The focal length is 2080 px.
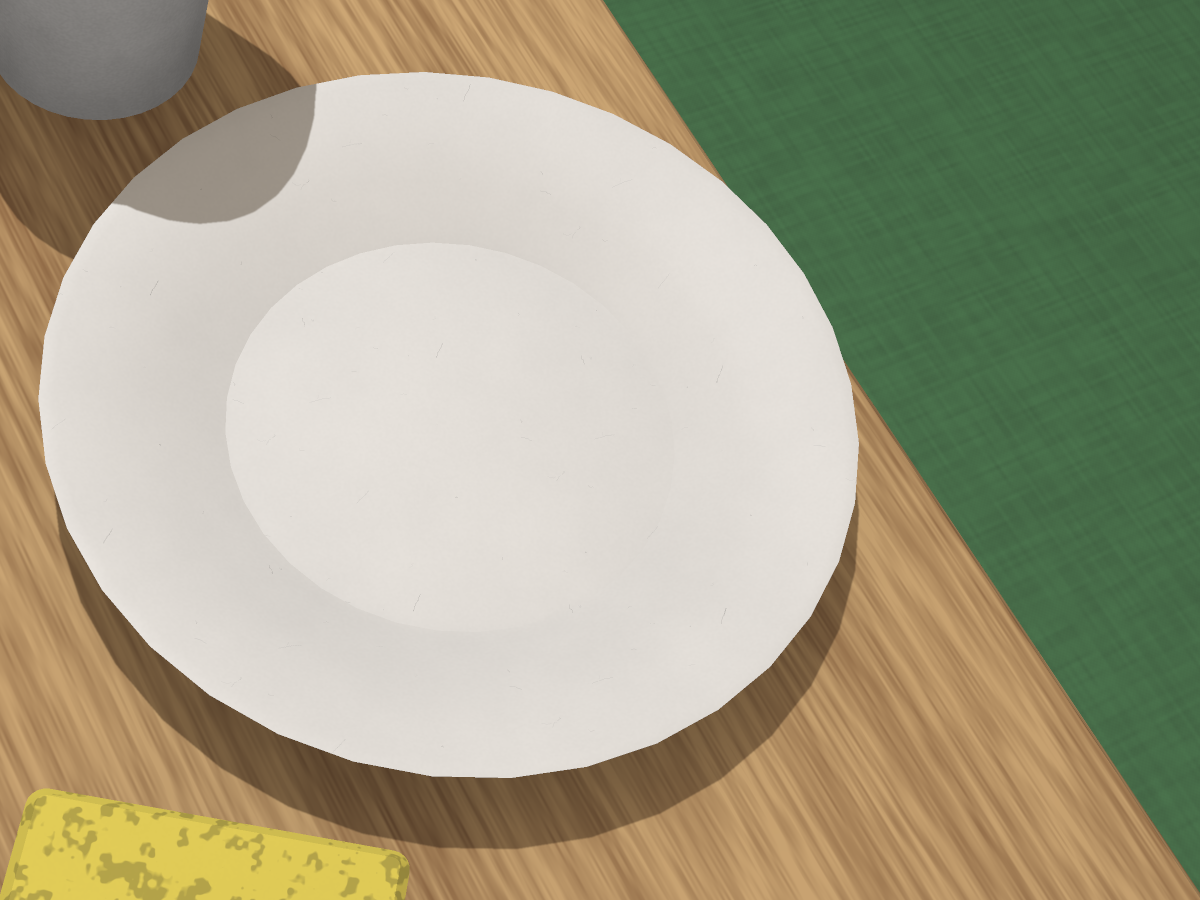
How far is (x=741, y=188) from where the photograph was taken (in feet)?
4.916

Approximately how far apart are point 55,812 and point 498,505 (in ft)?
0.388

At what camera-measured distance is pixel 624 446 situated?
1.504 ft

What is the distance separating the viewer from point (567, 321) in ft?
1.550

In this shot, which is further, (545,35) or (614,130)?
(545,35)

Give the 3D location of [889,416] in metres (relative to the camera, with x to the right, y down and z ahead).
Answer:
(0.198, -0.023, 1.422)

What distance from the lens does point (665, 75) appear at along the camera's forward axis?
5.049 feet

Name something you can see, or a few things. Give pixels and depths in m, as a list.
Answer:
- plate [448,425]: 0.453 m

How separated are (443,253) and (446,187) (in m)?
0.016

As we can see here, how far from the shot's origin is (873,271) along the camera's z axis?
148.3cm

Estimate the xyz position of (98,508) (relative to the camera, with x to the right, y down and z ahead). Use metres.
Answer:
(-0.100, 0.012, 0.412)

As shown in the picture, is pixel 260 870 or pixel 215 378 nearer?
pixel 260 870

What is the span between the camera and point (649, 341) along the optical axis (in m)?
0.473

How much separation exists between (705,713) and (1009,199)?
1188mm

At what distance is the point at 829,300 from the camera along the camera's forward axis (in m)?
1.462

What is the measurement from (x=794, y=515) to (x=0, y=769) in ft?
0.558

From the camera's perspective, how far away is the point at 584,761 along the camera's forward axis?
40.3 centimetres

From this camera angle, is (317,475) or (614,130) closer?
(317,475)
